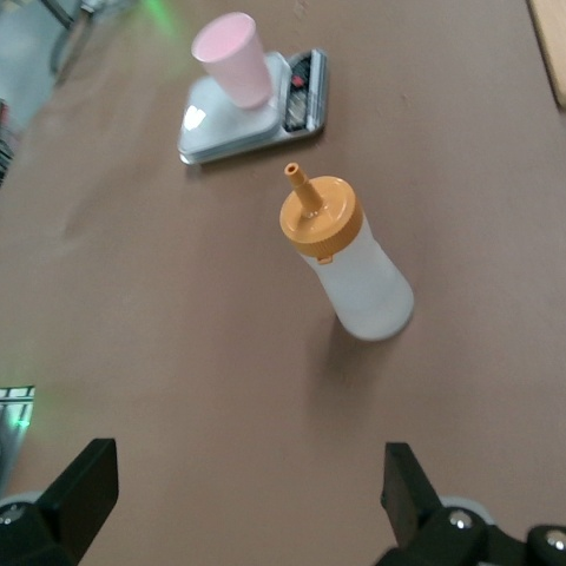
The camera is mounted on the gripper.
### The arm sets a ruler down so it separates the bottle at pixel (322,218) from the pink cup. Which side of the ruler is the bottle at pixel (322,218) on in the image, right or left?
Right

### Which way, right or left, would the bottle at pixel (322,218) travel in the picture if someone kicked it straight away from the pink cup?
Right

### If a torch held at the camera lights two identical objects, which ends up lit more weakly, the bottle at pixel (322,218) or the pink cup?
The pink cup

